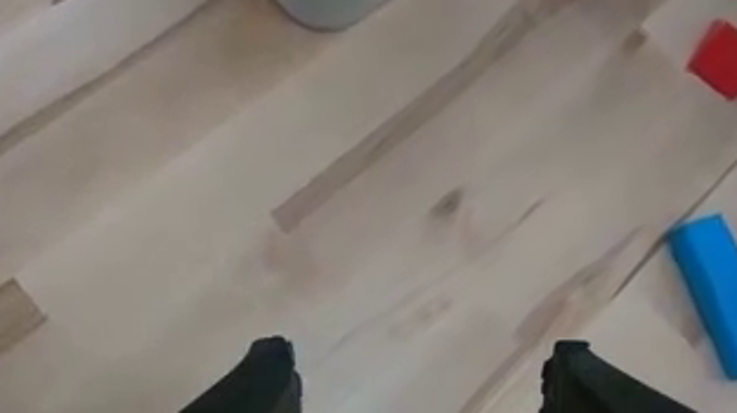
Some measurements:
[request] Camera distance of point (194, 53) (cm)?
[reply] 34.4cm from the camera.
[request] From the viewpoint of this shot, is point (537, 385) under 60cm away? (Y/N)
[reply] Y.
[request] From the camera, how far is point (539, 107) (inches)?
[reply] It's about 15.0in away.
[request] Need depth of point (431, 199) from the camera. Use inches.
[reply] Point (431, 199) sits about 13.8in away.
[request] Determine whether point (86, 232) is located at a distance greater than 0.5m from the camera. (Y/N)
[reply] N.
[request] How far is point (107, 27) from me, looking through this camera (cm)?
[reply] Around 33.8cm.
